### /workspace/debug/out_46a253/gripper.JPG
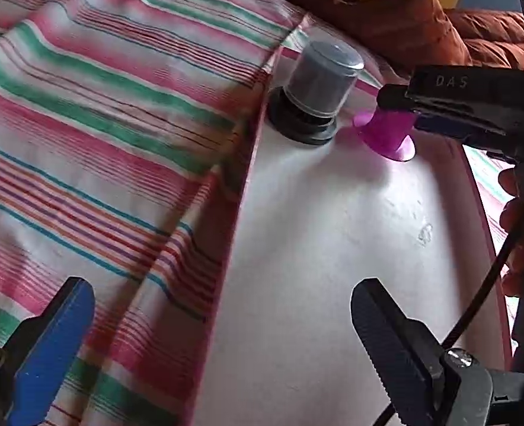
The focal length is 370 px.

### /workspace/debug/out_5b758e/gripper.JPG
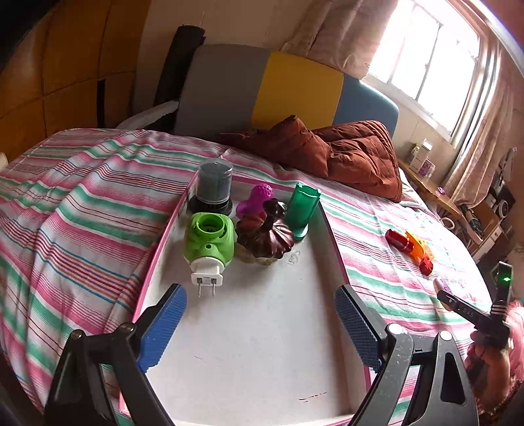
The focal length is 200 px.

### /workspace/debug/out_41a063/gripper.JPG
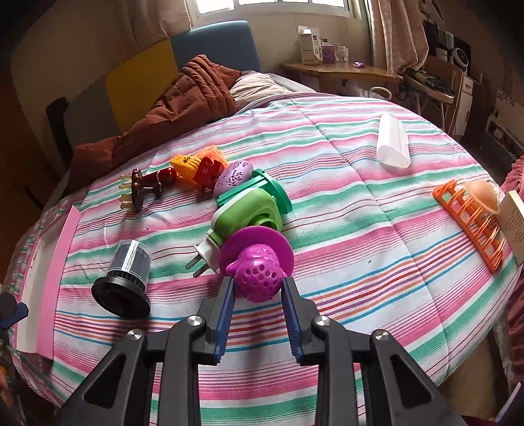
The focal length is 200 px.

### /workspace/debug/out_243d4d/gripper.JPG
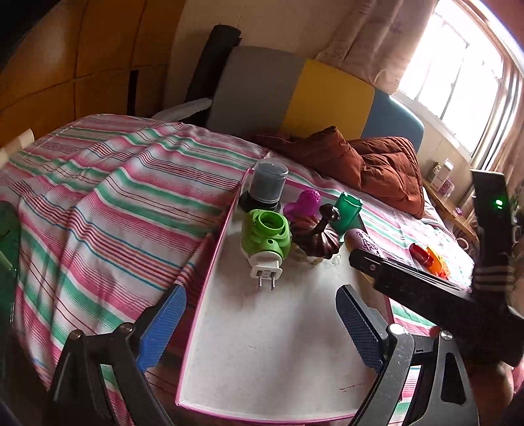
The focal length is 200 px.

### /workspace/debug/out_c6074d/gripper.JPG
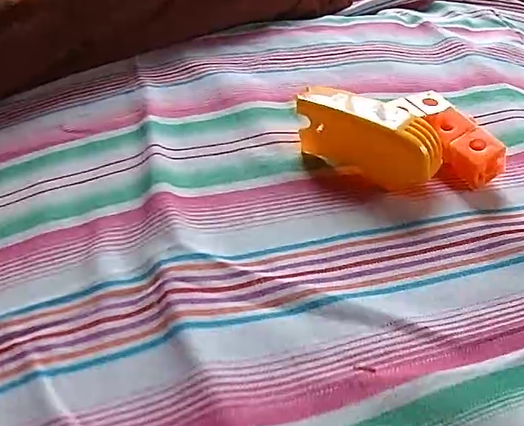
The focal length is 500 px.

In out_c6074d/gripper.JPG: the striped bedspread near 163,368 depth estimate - 6.0 inches
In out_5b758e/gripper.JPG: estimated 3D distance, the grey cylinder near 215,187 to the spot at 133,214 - 4.7 inches
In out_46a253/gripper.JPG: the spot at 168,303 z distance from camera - 6.2 inches
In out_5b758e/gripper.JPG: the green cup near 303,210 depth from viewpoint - 10.2 inches
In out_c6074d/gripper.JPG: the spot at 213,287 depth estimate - 6.9 inches
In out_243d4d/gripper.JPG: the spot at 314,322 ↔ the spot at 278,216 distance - 4.6 inches
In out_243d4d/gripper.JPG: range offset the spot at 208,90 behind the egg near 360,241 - 26.3 inches
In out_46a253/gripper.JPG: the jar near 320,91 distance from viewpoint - 9.1 inches
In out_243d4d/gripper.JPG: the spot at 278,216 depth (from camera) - 8.3 inches
